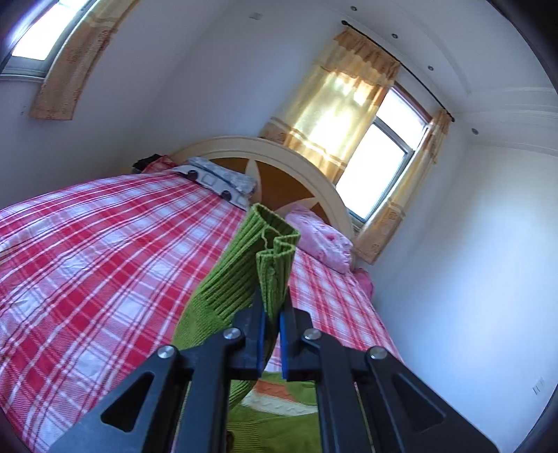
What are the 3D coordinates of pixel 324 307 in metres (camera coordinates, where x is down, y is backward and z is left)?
(0.281, -0.813, -0.211)

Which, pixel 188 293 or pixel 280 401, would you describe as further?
pixel 188 293

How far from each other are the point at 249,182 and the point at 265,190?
0.216m

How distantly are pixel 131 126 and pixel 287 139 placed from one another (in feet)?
4.501

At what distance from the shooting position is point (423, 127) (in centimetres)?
163.4

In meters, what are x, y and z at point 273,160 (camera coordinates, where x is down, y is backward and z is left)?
(-0.611, -1.620, -0.006)

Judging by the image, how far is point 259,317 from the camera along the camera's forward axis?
8.6cm

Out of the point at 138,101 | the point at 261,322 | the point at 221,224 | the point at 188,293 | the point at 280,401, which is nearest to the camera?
the point at 261,322

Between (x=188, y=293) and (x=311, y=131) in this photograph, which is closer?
(x=188, y=293)

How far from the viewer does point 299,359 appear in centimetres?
6.5

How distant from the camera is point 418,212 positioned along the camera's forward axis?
6.093 feet

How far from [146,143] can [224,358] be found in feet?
6.831

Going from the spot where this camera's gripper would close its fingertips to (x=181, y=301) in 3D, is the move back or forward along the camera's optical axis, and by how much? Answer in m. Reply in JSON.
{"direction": "forward", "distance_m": 0.297}

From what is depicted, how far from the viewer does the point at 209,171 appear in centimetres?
135.1

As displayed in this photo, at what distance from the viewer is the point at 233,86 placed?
1.457 metres

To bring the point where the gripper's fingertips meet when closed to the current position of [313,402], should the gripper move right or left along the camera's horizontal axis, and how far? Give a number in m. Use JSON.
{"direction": "right", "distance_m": 0.089}

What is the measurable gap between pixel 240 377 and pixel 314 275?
3.462 feet

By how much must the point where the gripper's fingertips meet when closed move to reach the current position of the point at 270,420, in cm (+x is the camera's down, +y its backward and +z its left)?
(28.6, -14.3, 0.3)

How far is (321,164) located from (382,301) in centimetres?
162.2

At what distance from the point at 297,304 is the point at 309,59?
1947mm

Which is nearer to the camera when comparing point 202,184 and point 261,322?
point 261,322

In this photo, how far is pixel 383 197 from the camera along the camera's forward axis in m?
1.813

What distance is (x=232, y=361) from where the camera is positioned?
0.211ft

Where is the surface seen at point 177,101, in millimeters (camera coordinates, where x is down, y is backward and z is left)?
(-1204, -1463, 838)

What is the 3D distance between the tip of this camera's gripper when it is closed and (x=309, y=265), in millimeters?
1073

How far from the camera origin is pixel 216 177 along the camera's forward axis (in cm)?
136.3

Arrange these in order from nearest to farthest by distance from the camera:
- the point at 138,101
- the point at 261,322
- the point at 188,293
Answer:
the point at 261,322
the point at 188,293
the point at 138,101
